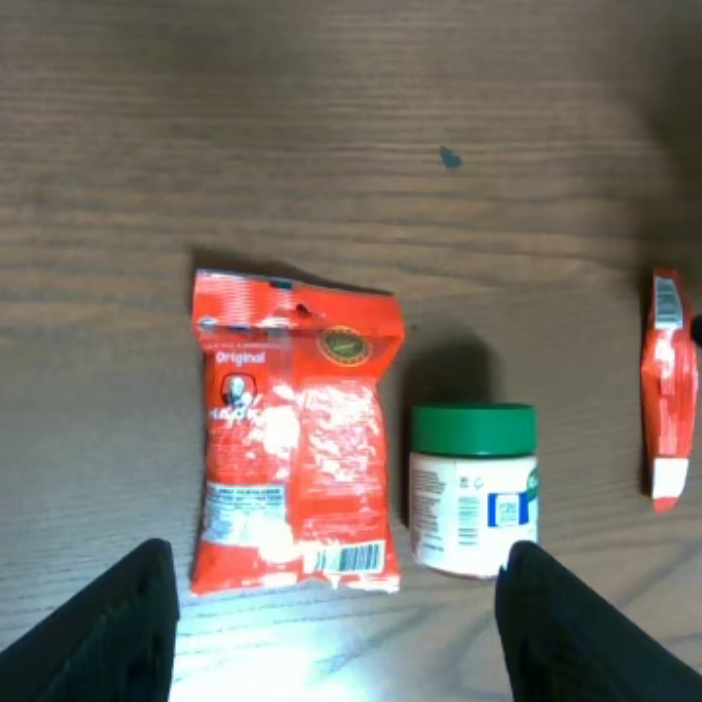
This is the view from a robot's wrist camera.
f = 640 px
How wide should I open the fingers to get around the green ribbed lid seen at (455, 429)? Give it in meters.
0.025 m.

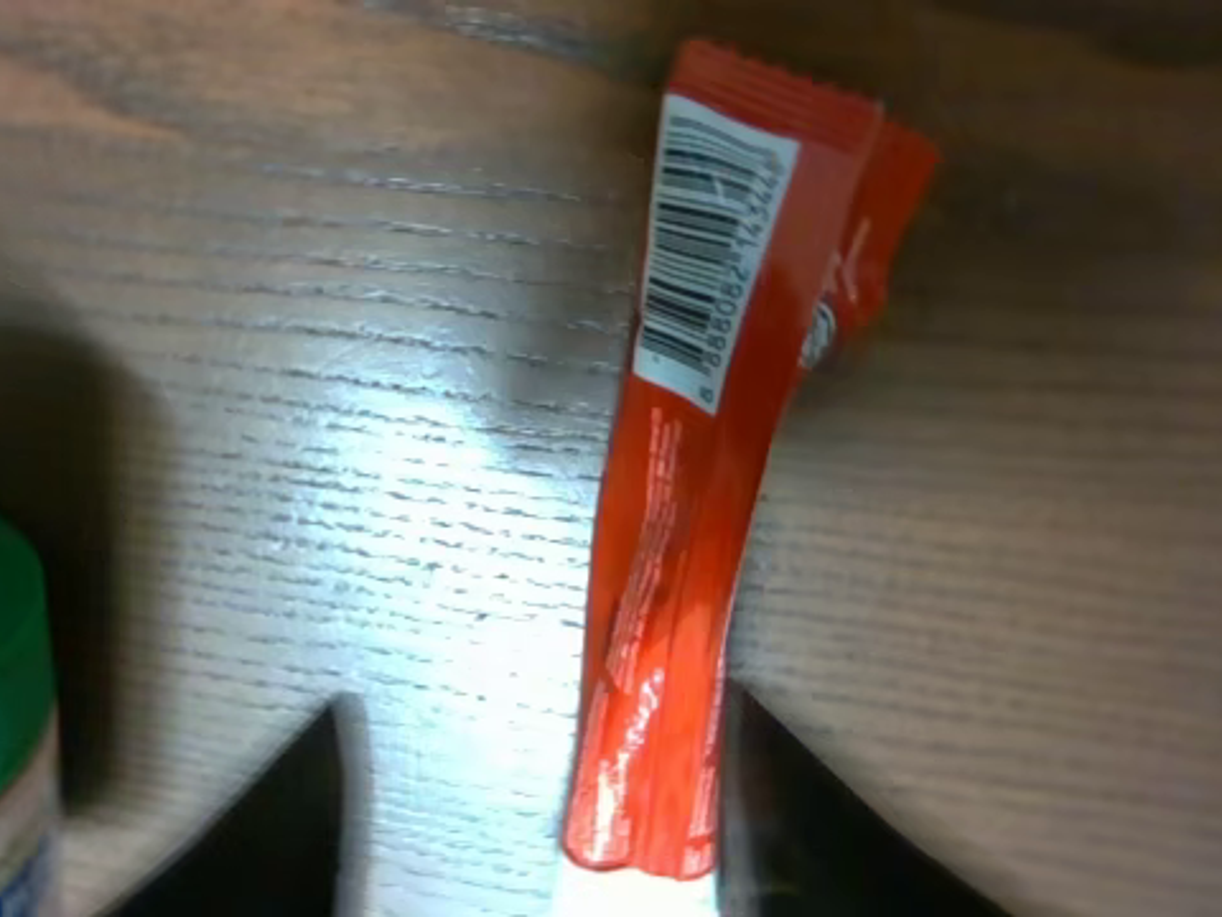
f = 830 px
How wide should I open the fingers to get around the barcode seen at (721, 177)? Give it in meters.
0.013 m.

